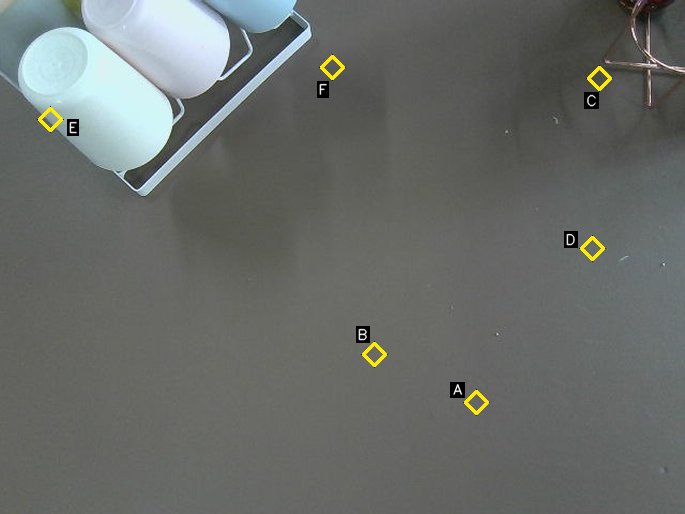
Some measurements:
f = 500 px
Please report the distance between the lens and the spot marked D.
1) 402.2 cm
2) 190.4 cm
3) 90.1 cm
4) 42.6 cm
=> 4
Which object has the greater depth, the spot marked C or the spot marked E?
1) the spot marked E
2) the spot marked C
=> 2
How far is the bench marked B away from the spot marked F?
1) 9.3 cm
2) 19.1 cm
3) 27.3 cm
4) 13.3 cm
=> 3
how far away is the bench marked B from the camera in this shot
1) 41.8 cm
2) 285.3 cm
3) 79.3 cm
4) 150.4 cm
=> 1
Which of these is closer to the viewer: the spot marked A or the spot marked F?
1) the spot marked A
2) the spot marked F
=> 1
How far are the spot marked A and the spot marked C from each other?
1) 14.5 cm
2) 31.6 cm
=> 2
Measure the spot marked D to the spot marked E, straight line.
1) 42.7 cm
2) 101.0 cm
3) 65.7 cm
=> 1
